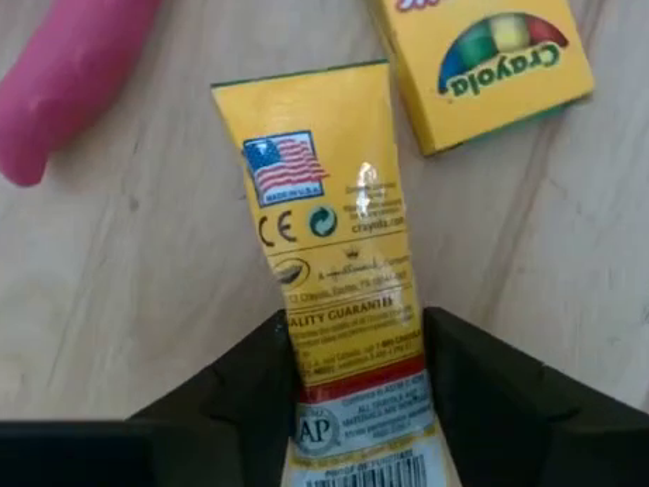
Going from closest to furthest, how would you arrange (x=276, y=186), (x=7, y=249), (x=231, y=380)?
(x=231, y=380) → (x=276, y=186) → (x=7, y=249)

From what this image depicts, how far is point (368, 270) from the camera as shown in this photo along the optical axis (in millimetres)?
97

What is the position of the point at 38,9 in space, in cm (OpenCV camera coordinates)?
(-7.1, -5.8, 11.1)

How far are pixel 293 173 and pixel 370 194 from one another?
0.017 m

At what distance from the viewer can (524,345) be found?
0.382ft

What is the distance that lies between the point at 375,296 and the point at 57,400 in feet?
0.291

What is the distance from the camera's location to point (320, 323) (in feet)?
0.314

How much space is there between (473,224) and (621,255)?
3.8 centimetres

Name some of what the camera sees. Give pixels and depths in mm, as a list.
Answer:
- pink plier handle (58,83): 95 mm

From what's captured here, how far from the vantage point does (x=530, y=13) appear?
10.1 cm

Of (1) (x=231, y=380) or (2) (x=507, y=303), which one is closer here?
(1) (x=231, y=380)

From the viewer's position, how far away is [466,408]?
0.268 ft

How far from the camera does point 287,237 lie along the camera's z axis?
95mm

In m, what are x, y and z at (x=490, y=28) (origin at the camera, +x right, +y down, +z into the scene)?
(0.037, -0.047, 0.100)

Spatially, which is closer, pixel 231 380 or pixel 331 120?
pixel 231 380

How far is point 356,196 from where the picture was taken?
9.6cm

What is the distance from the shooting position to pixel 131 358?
0.382 ft
